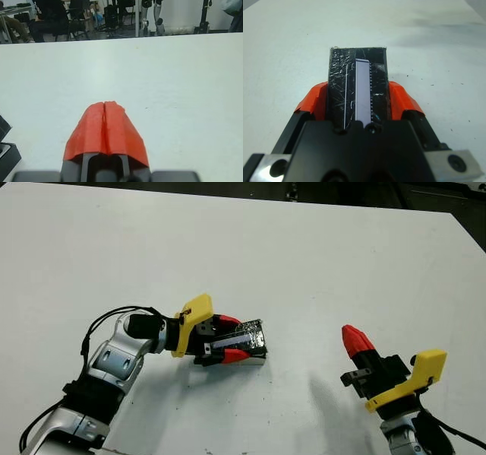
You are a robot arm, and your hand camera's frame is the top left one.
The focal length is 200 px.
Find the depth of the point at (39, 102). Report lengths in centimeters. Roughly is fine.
30 centimeters
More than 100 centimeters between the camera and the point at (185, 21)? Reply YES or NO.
YES
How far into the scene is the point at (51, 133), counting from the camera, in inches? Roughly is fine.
9 inches
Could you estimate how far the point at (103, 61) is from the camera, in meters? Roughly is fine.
0.45 meters
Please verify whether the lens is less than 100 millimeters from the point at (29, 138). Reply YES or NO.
NO
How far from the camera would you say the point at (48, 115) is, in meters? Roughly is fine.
0.26 meters
